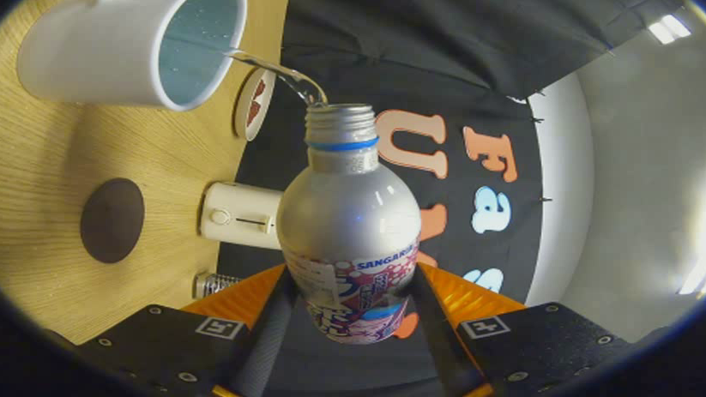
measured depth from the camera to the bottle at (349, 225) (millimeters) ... 102
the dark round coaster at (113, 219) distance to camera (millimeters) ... 178
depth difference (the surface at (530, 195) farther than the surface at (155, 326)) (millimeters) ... 923
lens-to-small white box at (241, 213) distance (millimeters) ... 464
